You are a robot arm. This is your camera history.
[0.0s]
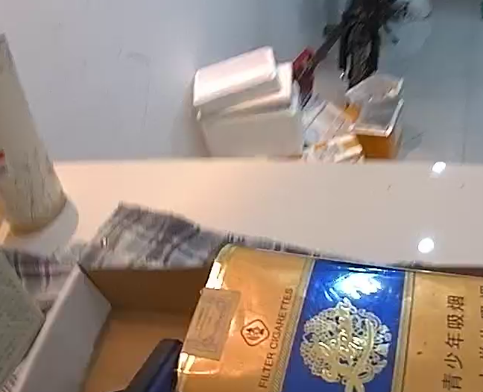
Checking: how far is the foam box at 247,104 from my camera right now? 130.5 cm
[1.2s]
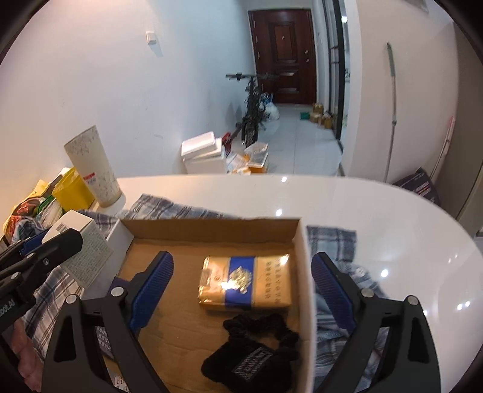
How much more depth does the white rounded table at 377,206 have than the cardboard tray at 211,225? 4.1 cm
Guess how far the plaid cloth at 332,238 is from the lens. 21.5 cm
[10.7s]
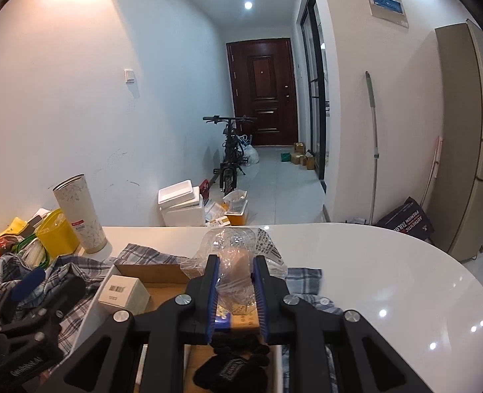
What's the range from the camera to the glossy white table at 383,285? 23.8 cm
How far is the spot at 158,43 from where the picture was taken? 120.1 cm
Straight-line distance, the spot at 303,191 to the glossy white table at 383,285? 201.9 cm
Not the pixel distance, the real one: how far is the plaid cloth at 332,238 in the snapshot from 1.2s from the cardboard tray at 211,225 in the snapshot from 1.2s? 15.2 cm
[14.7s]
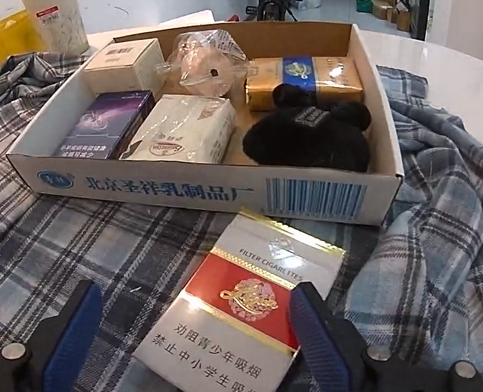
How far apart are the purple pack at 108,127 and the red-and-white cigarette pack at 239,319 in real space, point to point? 16.5 cm
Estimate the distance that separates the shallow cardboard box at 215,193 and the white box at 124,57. 15.5 cm
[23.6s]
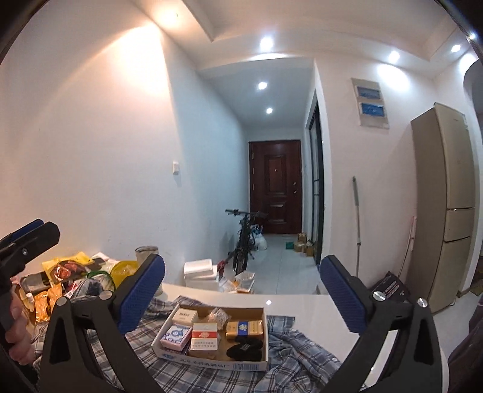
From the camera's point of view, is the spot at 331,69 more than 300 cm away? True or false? false
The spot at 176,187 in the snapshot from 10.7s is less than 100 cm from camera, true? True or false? false
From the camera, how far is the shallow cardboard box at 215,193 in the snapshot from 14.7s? 17.2 cm
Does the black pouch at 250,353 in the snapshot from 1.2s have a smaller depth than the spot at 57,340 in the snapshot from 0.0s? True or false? true
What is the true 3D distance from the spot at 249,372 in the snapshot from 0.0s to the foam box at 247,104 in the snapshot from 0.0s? 124.0 cm
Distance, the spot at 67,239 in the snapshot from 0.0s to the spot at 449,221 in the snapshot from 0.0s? 31.2 cm
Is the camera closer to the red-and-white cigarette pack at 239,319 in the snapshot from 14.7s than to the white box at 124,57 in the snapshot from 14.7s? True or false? true
